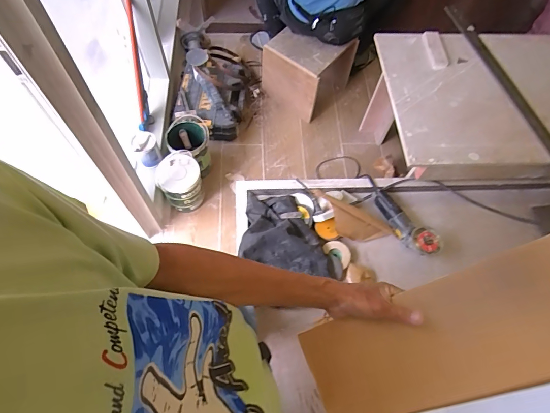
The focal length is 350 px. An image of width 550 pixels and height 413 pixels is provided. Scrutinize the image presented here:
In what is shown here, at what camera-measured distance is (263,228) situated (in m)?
1.096

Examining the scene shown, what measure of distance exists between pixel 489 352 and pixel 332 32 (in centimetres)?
154.5

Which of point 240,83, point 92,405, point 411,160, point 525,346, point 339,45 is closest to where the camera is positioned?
point 92,405

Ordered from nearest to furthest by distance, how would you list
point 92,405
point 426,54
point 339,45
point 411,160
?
point 92,405, point 411,160, point 426,54, point 339,45

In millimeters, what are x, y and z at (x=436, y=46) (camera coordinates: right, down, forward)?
(638, -631, 1394)

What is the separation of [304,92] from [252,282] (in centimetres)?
145.7

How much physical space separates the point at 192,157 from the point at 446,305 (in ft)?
3.934

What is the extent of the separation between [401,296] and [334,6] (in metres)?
1.505

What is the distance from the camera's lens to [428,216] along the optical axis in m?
1.259

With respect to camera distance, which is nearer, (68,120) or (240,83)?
(68,120)

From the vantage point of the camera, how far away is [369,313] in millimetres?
494

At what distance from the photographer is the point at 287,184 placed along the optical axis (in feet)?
4.036

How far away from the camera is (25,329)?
0.179 meters

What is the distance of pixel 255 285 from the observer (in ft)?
1.544

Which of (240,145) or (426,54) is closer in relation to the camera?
(426,54)

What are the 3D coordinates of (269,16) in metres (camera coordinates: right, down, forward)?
(-0.032, -1.069, 1.984)

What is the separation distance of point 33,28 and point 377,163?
4.650 ft

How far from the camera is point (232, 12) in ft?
7.661

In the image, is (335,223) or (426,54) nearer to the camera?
(335,223)

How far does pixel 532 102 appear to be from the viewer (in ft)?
4.303

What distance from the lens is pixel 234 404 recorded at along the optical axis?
0.385 metres

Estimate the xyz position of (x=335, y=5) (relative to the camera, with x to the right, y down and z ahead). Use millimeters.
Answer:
(277, -914, 1605)

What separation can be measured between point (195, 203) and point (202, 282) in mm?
1170
